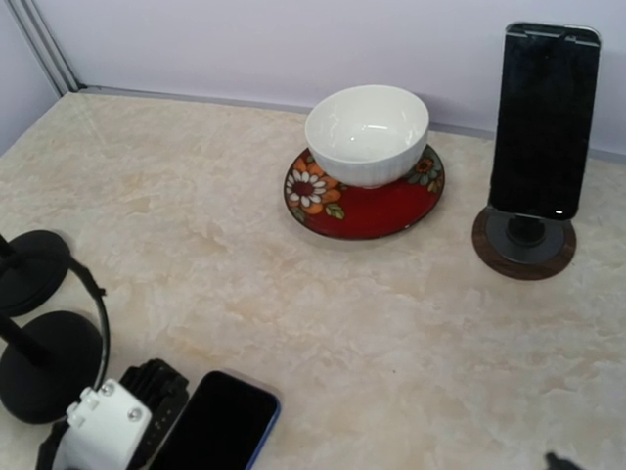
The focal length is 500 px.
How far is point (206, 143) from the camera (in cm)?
60.8
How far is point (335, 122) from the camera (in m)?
0.497
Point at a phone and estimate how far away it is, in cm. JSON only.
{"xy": [551, 61], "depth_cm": 32.1}
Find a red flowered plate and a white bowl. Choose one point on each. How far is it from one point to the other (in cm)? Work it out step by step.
Red flowered plate: at (334, 210), depth ≈ 48.6 cm
White bowl: at (366, 132), depth ≈ 50.3 cm
Gap across the image ≈ 8.7 cm
Depth gap = 50.3 − 48.6 = 1.7 cm
Straight-line distance = √(gap across the image² + depth gap²) = √(8.7² + 1.7²) = 8.9 cm
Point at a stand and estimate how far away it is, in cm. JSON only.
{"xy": [51, 357], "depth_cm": 41.9}
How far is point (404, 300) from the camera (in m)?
0.414
